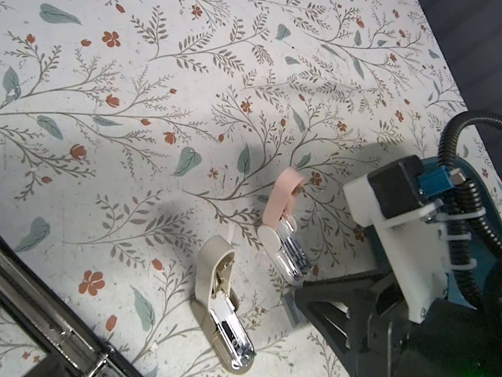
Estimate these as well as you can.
**Answer false or true: the small beige stapler at <221, 310> is to the left of the long black stapler at <9, 264>.**
False

**In a frame centered on the long black stapler at <9, 264> with image x pointing right, is the x coordinate of the small beige stapler at <221, 310> negative or positive?**
Positive

**If this image loads line by line from the top down, which of the small pink stapler at <284, 237> or the small beige stapler at <221, 310> appears on screen first?**
The small pink stapler

**If a function returns true when its first argument is nearer the camera, does `check(the long black stapler at <9, 264>, the small pink stapler at <284, 237>)` return true?**
Yes

